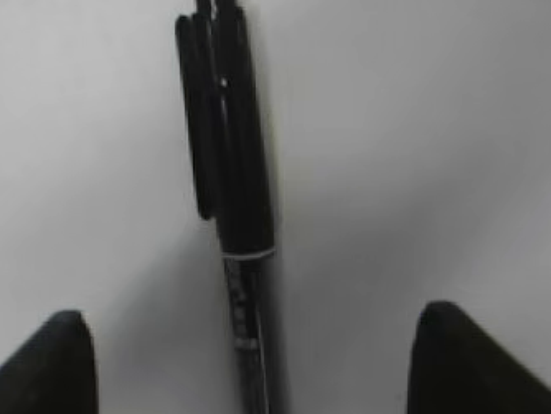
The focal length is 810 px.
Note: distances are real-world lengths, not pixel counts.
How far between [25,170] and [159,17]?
0.127 ft

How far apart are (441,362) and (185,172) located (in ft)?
0.226

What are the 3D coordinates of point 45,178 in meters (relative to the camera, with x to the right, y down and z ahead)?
(-0.044, -0.005, 0.155)

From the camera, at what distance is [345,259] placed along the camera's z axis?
16.0 centimetres

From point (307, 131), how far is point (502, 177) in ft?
0.127

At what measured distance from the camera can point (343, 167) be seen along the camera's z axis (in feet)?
0.511

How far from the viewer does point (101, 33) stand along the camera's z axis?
0.489ft

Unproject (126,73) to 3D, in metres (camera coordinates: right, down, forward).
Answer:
(-0.028, -0.025, 0.151)

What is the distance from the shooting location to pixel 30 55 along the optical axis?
149 mm

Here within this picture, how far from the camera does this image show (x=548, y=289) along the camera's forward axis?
0.162 metres

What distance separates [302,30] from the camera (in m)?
0.150

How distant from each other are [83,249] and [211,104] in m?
0.040

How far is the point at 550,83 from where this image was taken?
15.3 centimetres

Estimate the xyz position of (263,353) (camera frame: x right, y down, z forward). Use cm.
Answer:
(-0.2, 2.8, 15.7)

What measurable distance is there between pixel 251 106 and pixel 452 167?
0.135ft

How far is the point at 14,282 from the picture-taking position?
15.9cm

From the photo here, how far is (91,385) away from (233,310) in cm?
4.3

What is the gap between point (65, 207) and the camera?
156mm
